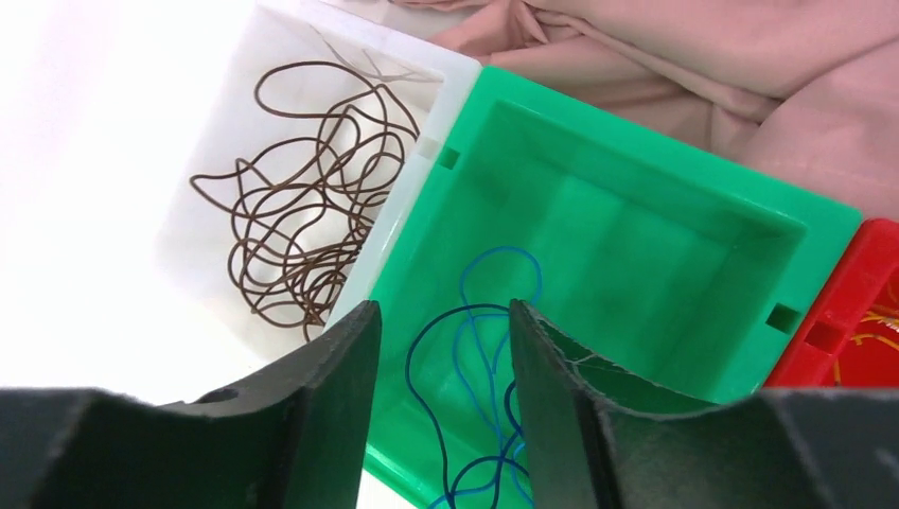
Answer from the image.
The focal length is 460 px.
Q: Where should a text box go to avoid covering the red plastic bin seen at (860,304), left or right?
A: Left.
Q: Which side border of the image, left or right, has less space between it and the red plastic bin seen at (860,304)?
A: Right.
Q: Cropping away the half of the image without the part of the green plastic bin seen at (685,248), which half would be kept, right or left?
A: Right.
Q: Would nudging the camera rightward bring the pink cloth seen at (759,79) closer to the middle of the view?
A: Yes.
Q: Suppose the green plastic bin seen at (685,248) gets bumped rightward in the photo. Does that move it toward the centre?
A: No.
